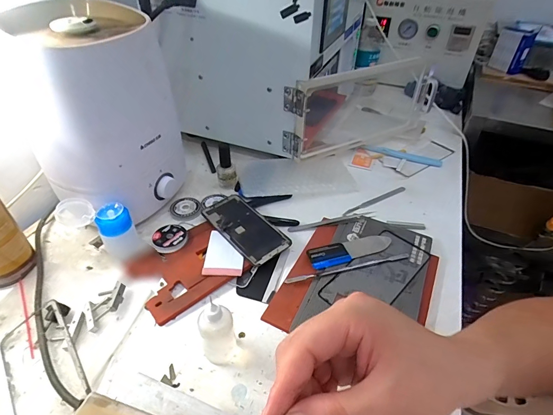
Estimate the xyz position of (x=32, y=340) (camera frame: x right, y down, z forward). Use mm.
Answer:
(-261, 142, 362)

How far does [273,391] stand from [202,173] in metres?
0.480

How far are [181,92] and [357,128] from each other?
1.233 ft

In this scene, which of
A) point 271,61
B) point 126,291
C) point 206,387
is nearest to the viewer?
point 206,387

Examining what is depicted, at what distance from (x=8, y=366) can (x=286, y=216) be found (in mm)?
367

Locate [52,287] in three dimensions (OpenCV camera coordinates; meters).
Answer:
(-0.274, 0.098, 0.414)

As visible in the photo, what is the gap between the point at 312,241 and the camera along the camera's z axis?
1.594ft

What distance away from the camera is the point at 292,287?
0.421 meters

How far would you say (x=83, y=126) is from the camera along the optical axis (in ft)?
1.253

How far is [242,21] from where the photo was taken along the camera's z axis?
49.9cm

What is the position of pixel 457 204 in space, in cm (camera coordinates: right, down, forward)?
(30.0, -0.6, 56.2)

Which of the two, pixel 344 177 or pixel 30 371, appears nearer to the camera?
pixel 30 371

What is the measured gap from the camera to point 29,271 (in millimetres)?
430

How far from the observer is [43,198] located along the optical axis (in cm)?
50.9

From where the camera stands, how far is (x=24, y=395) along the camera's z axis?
323mm

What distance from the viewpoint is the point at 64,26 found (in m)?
0.384

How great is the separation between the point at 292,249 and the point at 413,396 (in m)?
0.303

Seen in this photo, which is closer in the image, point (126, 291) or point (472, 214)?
point (126, 291)

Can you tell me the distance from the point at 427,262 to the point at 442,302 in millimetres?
57

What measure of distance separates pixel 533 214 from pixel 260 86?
663 millimetres

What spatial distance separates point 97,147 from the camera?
40.0cm

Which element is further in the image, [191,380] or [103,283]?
[103,283]

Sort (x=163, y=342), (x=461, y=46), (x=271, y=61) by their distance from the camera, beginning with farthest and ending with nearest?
(x=461, y=46) > (x=271, y=61) > (x=163, y=342)
